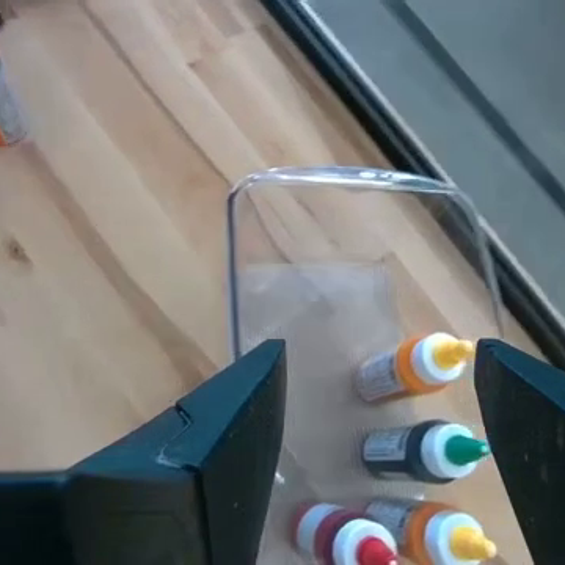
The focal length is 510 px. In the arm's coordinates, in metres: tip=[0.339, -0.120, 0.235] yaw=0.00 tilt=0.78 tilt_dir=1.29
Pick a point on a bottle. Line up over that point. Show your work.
Bottle: pixel (407, 371)
Spot straight below the gripper: (260, 448)
Gap right in the image ≈ 0.073 m
Gap up in the image ≈ 0.039 m
Image right, in the arm's axes = (cos(yaw), sin(yaw)) = (cos(0.00), sin(0.00)) = (1.000, 0.000)
Image up, in the arm's axes = (-sin(yaw), cos(yaw)) = (0.000, 1.000)
Move = gap right * image right + gap up * image up = 0.073 * (1.000, 0.000) + 0.039 * (0.000, 1.000) = (0.073, 0.039) m
Target = tip + move = (0.339, -0.120) + (0.073, 0.039) = (0.412, -0.081) m
Length of the move = sqrt(0.073^2 + 0.039^2) = 0.083 m
Lined up already (within 0.02 m)? 0.083 >= 0.02, so no
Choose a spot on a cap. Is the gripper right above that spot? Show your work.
Cap: pixel (466, 534)
Spot straight below the gripper: (260, 448)
Gap right in the image ≈ 0.090 m
Gap up in the image ≈ -0.045 m
Image right, in the arm's axes = (cos(yaw), sin(yaw)) = (cos(0.00), sin(0.00)) = (1.000, 0.000)
Image up, in the arm's axes = (-sin(yaw), cos(yaw)) = (0.000, 1.000)
Move = gap right * image right + gap up * image up = 0.090 * (1.000, 0.000) + (-0.045) * (0.000, 1.000) = (0.090, -0.045) m
Target = tip + move = (0.339, -0.120) + (0.090, -0.045) = (0.429, -0.165) m
Length of the move = sqrt(0.090^2 + (-0.045)^2) = 0.101 m
Lined up (within 0.02 m)? 0.101 >= 0.02, so no
